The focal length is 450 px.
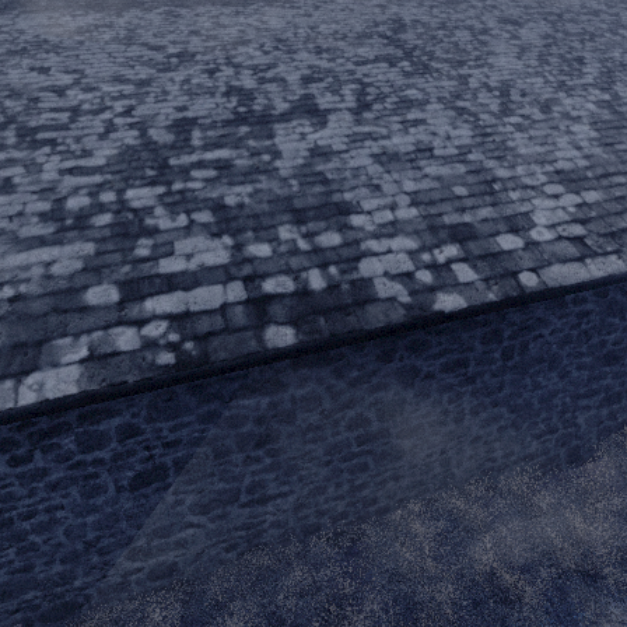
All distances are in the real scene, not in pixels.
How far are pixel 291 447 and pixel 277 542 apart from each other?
124 cm

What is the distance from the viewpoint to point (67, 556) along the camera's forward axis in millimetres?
4727

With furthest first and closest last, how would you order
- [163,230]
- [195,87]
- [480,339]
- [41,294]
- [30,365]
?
1. [195,87]
2. [480,339]
3. [163,230]
4. [41,294]
5. [30,365]

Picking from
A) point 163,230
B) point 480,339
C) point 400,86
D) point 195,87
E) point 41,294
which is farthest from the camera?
point 400,86

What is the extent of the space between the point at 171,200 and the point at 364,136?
309 cm

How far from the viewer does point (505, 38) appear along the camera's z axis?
903cm

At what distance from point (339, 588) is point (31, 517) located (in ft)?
10.7

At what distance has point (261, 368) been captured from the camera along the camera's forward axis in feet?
16.0

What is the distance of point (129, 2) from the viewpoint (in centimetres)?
847

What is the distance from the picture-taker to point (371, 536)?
19.4 feet

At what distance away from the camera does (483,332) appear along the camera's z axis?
566 centimetres

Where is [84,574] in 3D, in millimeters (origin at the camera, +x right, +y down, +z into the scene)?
(-2432, 2752, 4839)

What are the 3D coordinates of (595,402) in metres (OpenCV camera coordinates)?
(4.00, 1.24, 6.58)

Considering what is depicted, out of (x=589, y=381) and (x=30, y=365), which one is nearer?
(x=30, y=365)

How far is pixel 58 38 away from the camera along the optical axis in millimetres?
7481

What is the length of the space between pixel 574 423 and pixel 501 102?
530 centimetres

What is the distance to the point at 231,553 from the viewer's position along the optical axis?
17.5 feet

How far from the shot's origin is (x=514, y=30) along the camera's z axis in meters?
9.28

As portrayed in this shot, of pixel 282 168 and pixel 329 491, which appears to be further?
pixel 282 168

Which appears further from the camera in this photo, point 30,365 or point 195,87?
point 195,87

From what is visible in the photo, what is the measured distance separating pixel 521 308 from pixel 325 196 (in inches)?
114

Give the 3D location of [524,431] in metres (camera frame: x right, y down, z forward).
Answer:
(2.86, 1.59, 6.30)

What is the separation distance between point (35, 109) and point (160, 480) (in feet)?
18.3
